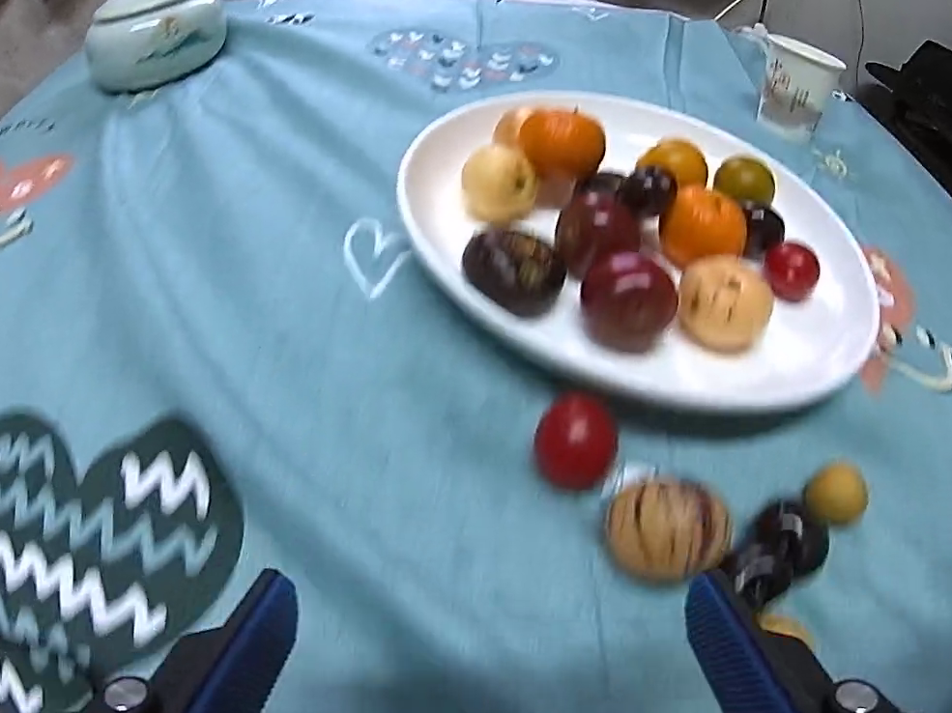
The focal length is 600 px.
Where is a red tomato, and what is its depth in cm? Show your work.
Location: (577, 433)
Endpoints: (552, 483), (599, 401)
Span in the image = √((599 - 552)² + (483 - 401)²) = 95 px
True span ≈ 3.3 cm
Depth = focal length · true span / span in the image = 600 · 3.3 / 95 = 20.8 cm
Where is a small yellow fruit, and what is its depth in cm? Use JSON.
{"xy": [835, 494], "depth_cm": 20.5}
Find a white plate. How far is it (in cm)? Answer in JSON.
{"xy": [814, 345], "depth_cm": 26.5}
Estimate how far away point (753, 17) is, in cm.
94.9
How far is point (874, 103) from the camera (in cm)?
106.0
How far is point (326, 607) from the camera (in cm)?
18.1
